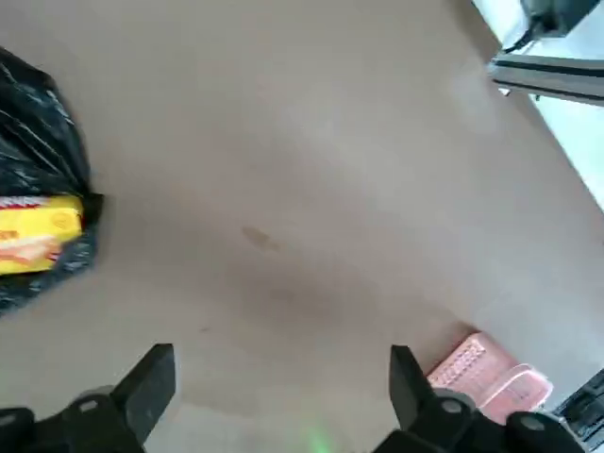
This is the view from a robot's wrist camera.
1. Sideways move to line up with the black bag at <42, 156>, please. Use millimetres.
Left 308mm.
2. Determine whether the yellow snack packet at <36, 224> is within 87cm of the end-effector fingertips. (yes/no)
Yes.
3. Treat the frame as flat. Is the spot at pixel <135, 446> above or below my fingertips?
Below.
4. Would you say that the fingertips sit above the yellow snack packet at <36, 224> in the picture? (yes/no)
No.
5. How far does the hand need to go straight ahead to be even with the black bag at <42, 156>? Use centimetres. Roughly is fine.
Around 29cm.
